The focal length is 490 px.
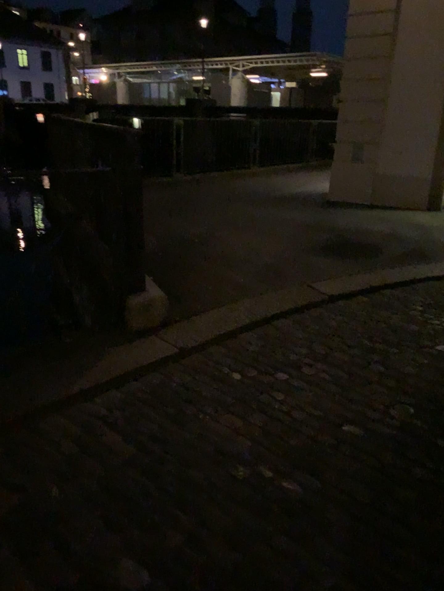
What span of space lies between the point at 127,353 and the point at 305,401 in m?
1.06

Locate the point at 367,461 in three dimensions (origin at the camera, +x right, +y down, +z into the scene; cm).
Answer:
(59, 70, 198)

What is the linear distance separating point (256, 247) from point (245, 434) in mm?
2904

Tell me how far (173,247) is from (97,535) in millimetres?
3348

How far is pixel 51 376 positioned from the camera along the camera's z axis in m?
2.57

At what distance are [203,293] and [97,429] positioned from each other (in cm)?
169

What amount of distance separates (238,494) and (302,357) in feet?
3.94

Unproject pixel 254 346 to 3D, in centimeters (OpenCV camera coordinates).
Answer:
(21, 36, 303)

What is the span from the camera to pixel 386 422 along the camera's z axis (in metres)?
2.24

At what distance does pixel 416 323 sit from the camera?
3.28m

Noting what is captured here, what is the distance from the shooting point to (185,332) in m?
3.13

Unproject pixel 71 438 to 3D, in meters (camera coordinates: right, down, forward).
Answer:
(-0.66, 0.66, 2.14)

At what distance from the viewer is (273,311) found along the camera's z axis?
351 centimetres

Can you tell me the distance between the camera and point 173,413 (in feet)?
7.69

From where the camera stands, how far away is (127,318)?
3074 mm

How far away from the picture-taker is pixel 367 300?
371cm

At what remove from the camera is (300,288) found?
3.92 metres
